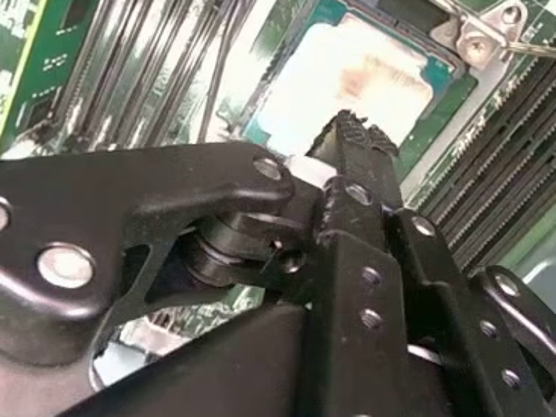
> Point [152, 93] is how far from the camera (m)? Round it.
0.19 metres.
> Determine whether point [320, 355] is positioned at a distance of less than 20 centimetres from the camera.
yes
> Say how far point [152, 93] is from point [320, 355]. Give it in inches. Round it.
About 5 inches, straight-line.
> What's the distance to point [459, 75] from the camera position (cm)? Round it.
Close to 18 centimetres.
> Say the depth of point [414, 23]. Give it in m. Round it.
It's 0.17 metres away.
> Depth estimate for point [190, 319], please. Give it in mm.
Around 246 millimetres.
